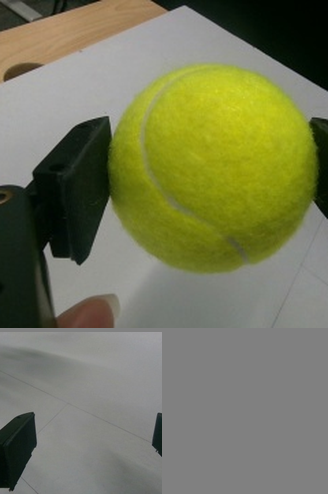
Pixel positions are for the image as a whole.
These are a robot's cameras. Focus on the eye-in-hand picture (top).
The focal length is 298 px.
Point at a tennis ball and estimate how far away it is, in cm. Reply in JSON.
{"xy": [213, 167], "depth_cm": 8.5}
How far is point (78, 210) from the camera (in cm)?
8.1
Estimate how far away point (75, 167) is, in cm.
7.9
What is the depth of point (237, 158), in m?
0.085
